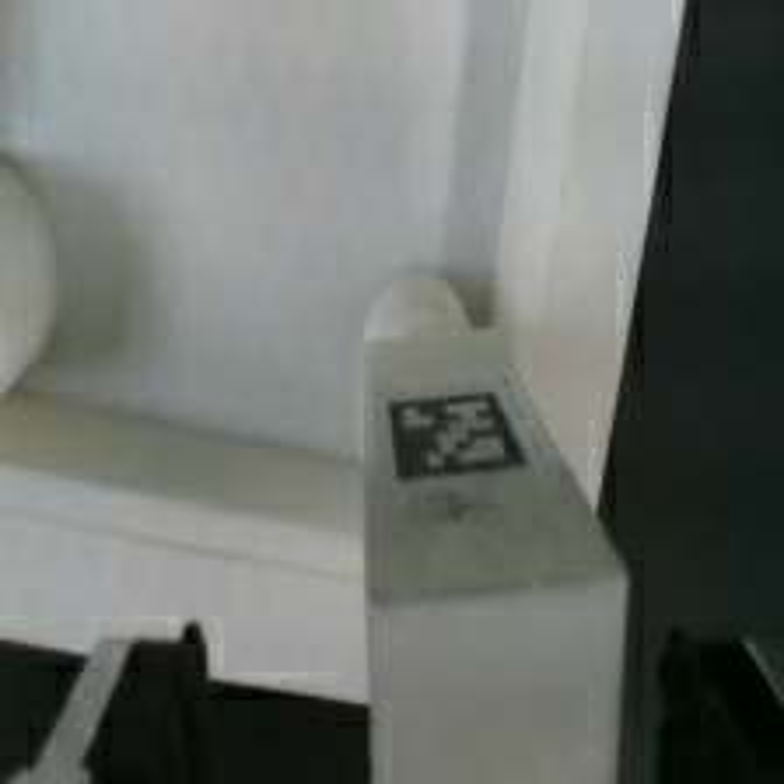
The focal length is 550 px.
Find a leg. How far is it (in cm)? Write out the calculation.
Pixel: (474, 526)
Opposite edges: (369, 556), (614, 556)
Size in pixels = 614 − 369 = 245 px
True size ≈ 3.2 cm
Depth = focal length × true size ÷ size in pixels = 550 × 3.2 ÷ 245 = 7.2 cm
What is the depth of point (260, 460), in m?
0.156
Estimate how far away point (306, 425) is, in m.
0.162
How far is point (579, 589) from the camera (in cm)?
6.9
